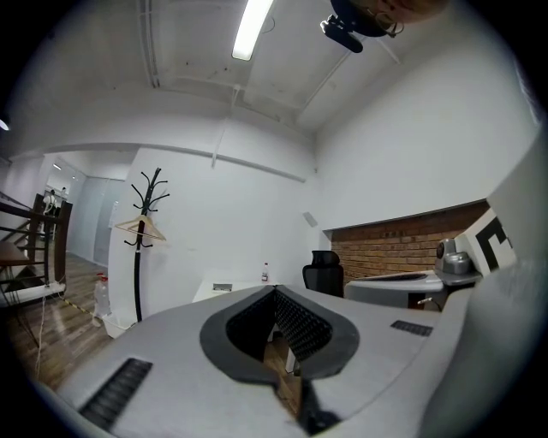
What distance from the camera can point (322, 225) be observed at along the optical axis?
1662 mm

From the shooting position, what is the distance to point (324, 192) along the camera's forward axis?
68.47 inches

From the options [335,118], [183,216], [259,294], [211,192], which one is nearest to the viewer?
[259,294]

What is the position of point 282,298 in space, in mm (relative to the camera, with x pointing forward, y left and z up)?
(91, -5, -63)

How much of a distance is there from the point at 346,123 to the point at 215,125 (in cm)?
185.1

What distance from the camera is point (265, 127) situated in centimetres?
177.8

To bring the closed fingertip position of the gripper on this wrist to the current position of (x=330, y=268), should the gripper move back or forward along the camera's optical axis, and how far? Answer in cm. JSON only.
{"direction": "forward", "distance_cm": 116.3}

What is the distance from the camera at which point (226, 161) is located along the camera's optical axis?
1.518m

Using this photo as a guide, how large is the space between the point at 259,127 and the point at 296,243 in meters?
1.805

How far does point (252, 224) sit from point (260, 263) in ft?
1.517

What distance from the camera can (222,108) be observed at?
1566 millimetres

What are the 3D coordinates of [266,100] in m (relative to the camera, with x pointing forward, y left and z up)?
(1.701, 0.144, 1.965)

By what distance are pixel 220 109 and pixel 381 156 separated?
2.254 m

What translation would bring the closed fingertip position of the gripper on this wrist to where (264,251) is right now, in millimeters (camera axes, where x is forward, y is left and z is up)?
(1381, 140, -335)

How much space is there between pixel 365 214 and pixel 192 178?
193.1 centimetres

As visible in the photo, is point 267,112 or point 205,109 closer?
point 205,109

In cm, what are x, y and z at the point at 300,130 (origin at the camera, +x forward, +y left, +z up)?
(200.1, -43.7, 155.5)

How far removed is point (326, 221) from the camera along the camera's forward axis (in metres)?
1.603

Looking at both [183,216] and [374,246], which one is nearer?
[374,246]

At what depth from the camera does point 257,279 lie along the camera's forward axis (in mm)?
1391

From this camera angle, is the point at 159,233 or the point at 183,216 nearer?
the point at 159,233

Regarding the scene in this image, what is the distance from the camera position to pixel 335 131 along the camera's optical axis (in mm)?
1653

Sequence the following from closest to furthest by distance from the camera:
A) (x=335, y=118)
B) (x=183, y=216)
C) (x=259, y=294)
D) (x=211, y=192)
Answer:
(x=259, y=294) < (x=183, y=216) < (x=211, y=192) < (x=335, y=118)

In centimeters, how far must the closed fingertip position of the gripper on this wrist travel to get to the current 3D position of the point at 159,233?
135.1

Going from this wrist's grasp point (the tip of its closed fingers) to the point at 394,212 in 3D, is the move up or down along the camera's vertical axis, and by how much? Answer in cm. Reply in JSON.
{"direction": "up", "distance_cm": 10.3}

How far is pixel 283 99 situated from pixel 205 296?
253.1 centimetres

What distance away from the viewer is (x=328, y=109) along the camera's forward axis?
5.242ft
